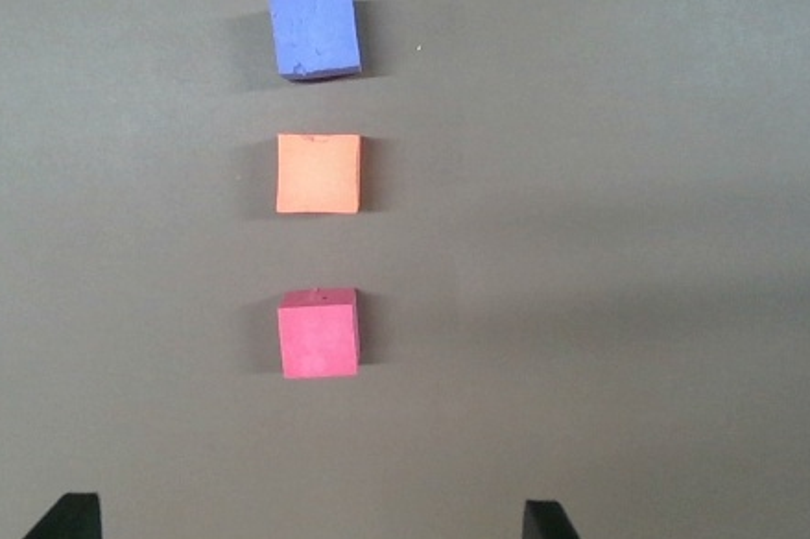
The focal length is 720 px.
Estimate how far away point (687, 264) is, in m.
0.609
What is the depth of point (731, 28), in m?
0.574
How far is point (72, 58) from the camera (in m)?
0.591
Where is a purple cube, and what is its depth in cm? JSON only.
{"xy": [312, 21], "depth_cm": 52.5}
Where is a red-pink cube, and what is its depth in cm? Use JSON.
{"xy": [318, 318], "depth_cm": 56.5}
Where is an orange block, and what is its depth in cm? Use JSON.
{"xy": [318, 165], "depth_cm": 54.6}
